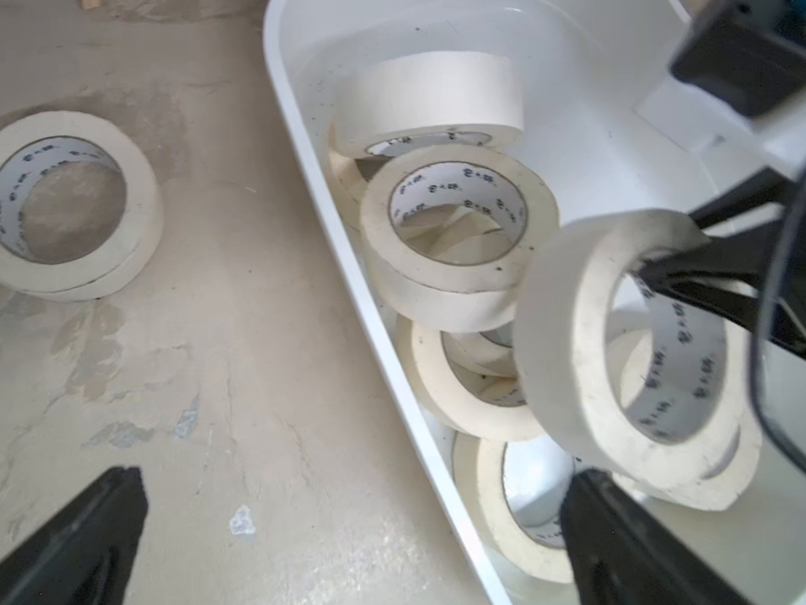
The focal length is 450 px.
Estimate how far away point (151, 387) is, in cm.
29.6
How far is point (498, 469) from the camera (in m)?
0.28
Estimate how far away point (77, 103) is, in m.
0.33
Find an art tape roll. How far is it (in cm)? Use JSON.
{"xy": [447, 95], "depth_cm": 23.3}
